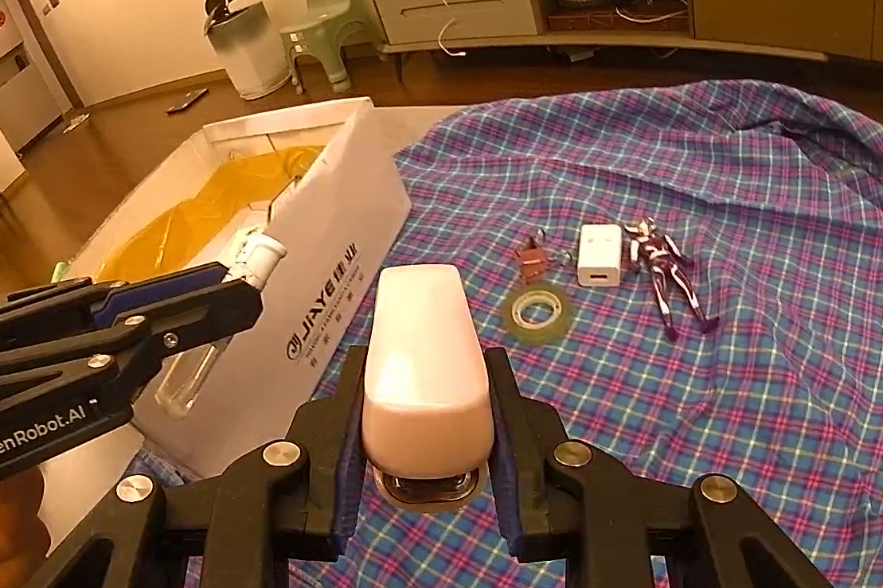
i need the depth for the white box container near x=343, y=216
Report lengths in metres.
0.357
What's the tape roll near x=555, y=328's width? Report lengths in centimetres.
4.7
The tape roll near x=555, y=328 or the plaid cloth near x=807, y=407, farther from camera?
tape roll
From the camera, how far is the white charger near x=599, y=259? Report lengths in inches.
12.8
